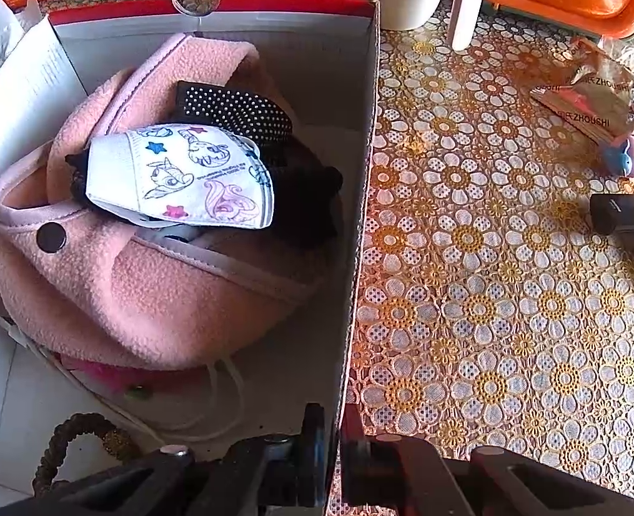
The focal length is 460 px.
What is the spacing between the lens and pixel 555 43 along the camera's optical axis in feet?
1.027

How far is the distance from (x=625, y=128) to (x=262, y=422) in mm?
304

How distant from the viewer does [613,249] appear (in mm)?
228

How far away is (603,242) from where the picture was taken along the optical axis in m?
0.231

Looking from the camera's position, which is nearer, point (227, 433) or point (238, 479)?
point (238, 479)

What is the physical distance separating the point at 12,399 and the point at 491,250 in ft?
0.930

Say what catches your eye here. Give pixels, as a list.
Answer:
- cartoon-printed mask [180,177]
- pink fleece garment [158,287]

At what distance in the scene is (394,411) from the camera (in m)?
0.201

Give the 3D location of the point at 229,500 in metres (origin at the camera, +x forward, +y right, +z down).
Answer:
(0.066, -0.015, 0.039)

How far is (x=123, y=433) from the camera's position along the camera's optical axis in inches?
7.63

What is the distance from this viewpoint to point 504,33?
0.322m

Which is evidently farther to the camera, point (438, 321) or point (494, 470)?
point (438, 321)

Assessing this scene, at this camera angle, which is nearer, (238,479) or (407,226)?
(238,479)

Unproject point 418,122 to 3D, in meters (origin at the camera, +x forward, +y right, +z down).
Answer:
(0.279, 0.063, -0.087)

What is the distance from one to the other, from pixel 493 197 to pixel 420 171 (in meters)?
0.045

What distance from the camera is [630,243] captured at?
0.230 m

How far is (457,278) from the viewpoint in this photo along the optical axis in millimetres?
229

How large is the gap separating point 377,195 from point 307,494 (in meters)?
0.192
